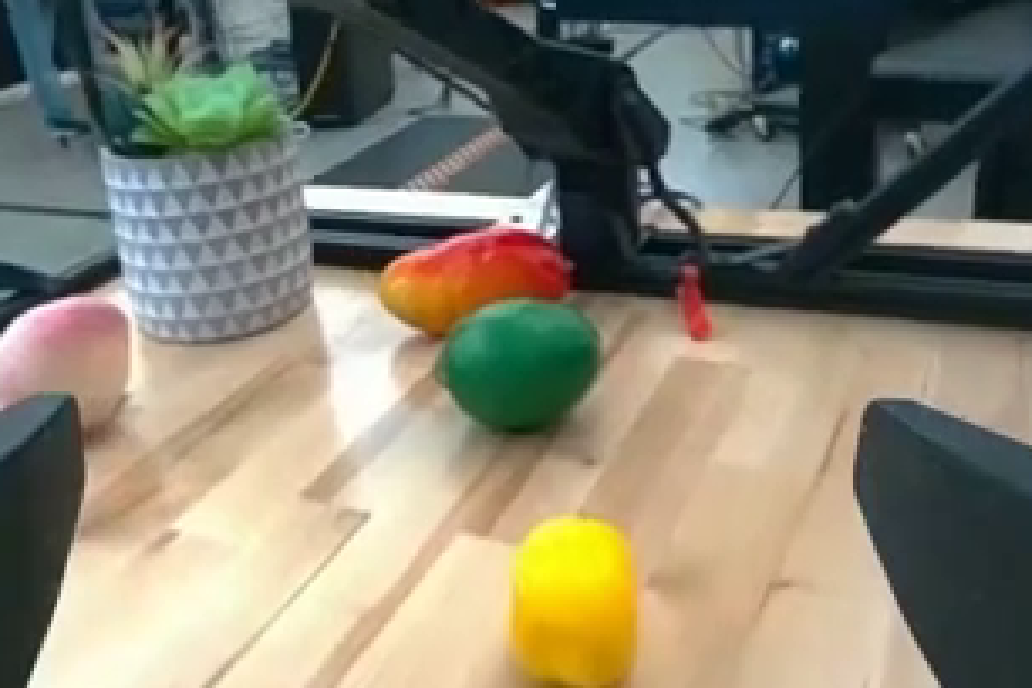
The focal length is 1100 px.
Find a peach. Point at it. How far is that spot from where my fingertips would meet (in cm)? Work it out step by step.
Where the fingertips would meet: pixel (478, 444), depth ≈ 11.0 cm
Peach: pixel (62, 352), depth ≈ 58.6 cm
Forward = object depth - fingertip depth = 58.6 - 11.0 = 47.6 cm
Right of the fingertips ≈ -17.9 cm
Down from the fingertips ≈ 3.4 cm
Distance = sqrt(forward^2 + right^2 + down^2) = sqrt(47.6^2 + (-17.9)^2 + 3.4^2) = 51.0 cm
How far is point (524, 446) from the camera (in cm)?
55.3
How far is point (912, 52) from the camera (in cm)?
102.4
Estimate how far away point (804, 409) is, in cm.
55.4
